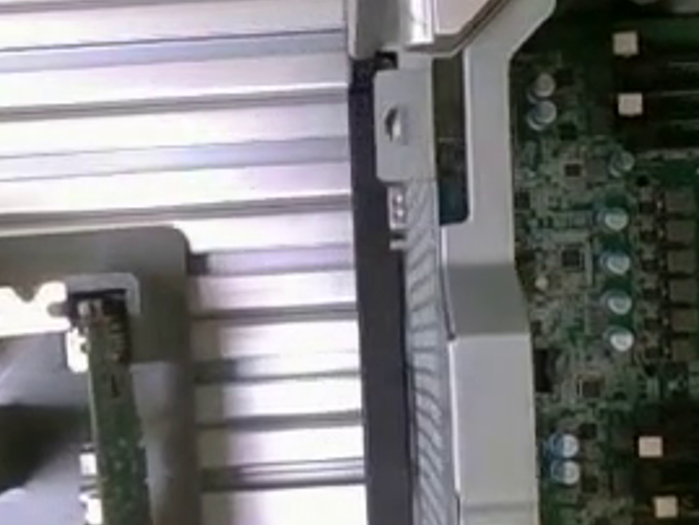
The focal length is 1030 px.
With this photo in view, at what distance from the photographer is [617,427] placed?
1.158ft

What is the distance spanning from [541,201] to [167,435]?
15.7 centimetres

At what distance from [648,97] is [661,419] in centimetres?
11.1

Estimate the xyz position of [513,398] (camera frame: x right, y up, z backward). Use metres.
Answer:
(0.033, -0.028, -0.206)

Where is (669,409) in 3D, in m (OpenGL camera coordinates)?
(0.110, -0.051, -0.350)

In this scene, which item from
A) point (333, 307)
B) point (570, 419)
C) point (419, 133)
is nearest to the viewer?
point (419, 133)

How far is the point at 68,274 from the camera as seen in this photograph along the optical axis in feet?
1.226

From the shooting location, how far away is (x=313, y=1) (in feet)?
1.271

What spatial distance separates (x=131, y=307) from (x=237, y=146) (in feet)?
0.263

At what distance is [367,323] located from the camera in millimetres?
359

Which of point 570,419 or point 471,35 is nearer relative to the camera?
point 471,35

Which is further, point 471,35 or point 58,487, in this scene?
point 58,487

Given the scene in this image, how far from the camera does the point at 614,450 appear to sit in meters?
0.353

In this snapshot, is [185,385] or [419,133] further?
[185,385]

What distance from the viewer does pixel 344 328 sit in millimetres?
377

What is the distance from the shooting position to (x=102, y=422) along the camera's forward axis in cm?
29.8

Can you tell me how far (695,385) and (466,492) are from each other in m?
0.178

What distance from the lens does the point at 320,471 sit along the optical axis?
37.3 cm

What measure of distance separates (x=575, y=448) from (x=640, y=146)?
0.107m

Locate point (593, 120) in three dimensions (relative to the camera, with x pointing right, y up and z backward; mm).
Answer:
(85, 48, -362)

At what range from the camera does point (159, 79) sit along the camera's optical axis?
38.6 centimetres

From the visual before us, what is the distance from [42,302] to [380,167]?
92 millimetres

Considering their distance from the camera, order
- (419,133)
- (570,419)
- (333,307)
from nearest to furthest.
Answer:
1. (419,133)
2. (570,419)
3. (333,307)
